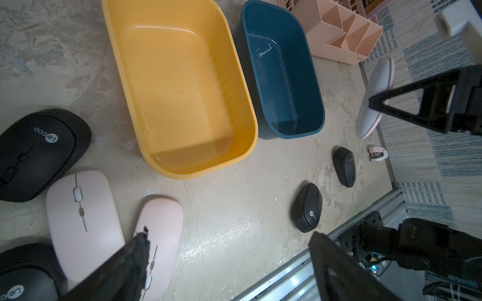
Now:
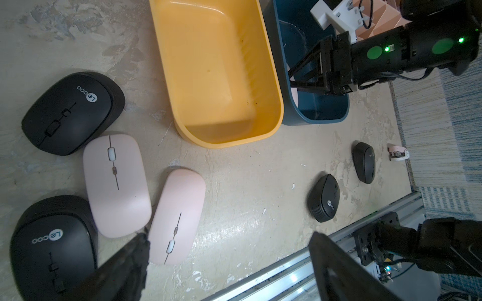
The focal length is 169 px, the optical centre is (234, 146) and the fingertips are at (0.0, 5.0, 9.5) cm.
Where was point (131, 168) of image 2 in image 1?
[100, 207]
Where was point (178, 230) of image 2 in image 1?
[155, 264]
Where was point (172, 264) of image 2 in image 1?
[151, 300]
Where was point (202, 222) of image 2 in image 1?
[182, 249]
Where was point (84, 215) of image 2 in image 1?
[49, 264]
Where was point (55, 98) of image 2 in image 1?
[9, 143]
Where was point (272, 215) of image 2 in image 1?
[256, 232]
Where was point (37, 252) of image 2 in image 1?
out of view
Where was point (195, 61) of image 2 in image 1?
[166, 84]
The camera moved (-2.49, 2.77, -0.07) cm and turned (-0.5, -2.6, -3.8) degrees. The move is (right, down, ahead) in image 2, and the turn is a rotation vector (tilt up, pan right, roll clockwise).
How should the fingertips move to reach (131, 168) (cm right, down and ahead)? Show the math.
Same point in image 1: (100, 207)
Lens distortion: small, but non-square pixels can throw off triangulation
Depth ≈ 20.1 cm
Right of the camera = (x − centre x) × depth / focal length = (131 − 234) × 20.1 / 169 = -12.3 cm
Down from the camera = (y − centre y) × depth / focal length = (168 − 146) × 20.1 / 169 = 2.6 cm
Offset = (right, down, depth) − fingertips = (-12.3, 2.6, 20.1) − (0.0, 5.0, 9.5) = (-12.3, -2.4, 10.6) cm
Between the fingers? no
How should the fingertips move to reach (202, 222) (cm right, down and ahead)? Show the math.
Same point in image 1: (182, 249)
Lens distortion: small
Without the rotation = (182, 249) rotated by (0.5, 2.6, 3.8) degrees = (184, 242)
Disparity in y = 242 − 222 = 20 px
Pixels from centre = 242 − 146 = 96 px
Depth = (focal length × move down − pixels from centre × move ahead) / disparity = (169 × 2.77 − 96 × (-0.07)) / 20 = (468.13 − (-6.72)) / 20 = 474.85 / 20 = 23.7 cm
Right of the camera ≈ -4.4 cm
Down from the camera ≈ 10.0 cm
Offset = (right, down, depth) − fingertips = (-4.4, 10.0, 23.7) − (0.0, 5.0, 9.5) = (-4.4, 5.0, 14.2) cm
Between the fingers? no
